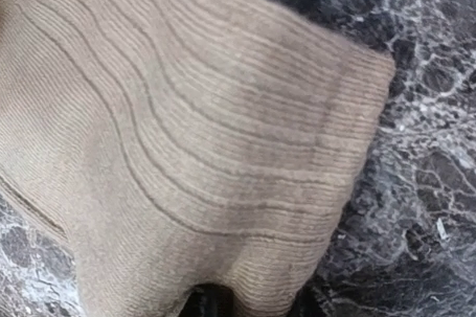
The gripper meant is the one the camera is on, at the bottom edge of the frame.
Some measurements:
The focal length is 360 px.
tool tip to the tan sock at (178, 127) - 4.4 cm
